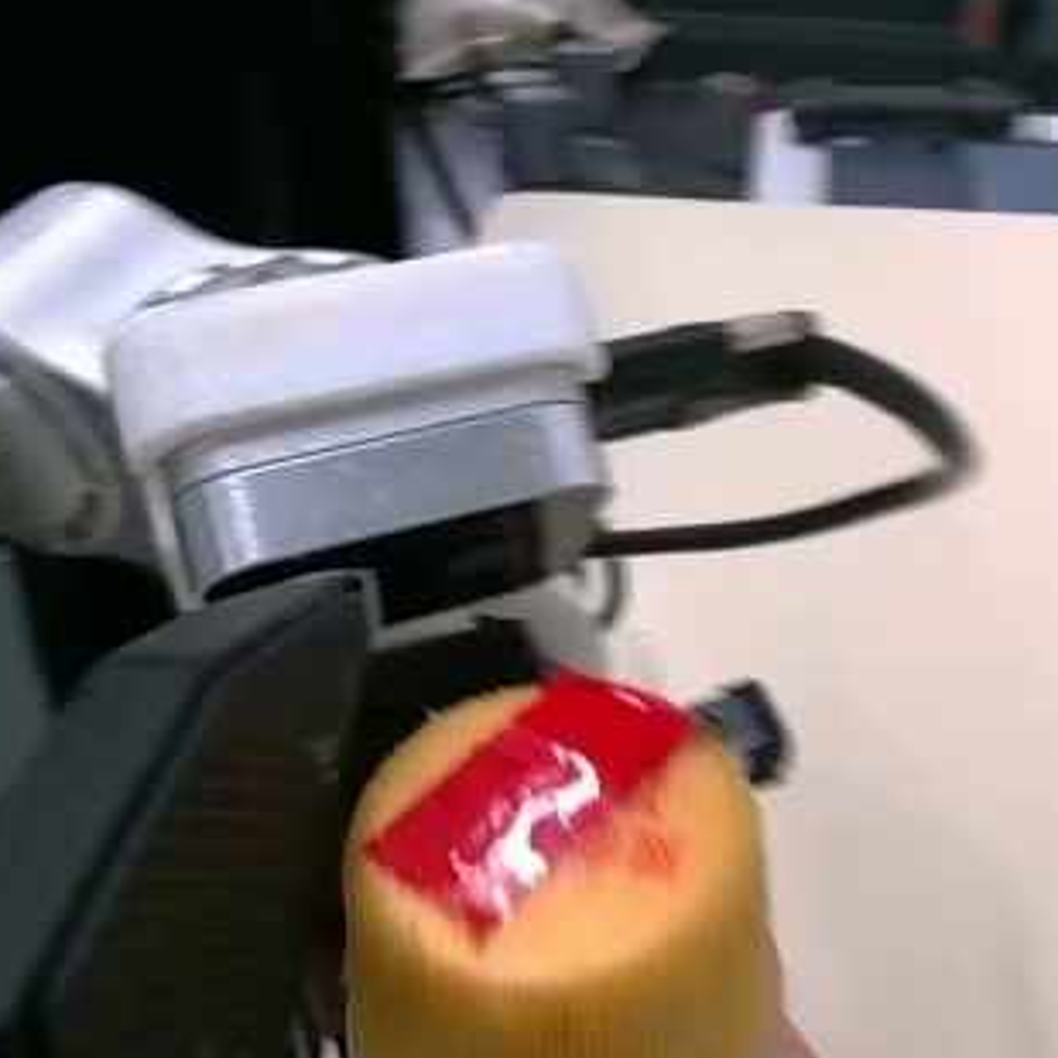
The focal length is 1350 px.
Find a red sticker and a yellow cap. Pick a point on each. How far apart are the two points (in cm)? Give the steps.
Red sticker: pixel (505, 816), depth ≈ 8.9 cm
Yellow cap: pixel (580, 1039), depth ≈ 8.1 cm
Gap in the image plane ≈ 1.3 cm
Depth gap = 8.9 - 8.1 = 0.8 cm
Distance = sqrt(gap in the image plane^2 + depth gap^2) = sqrt(1.3^2 + 0.8^2) = 1.5 cm
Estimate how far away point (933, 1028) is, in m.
0.287
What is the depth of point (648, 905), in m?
0.085
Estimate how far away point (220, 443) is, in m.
0.122
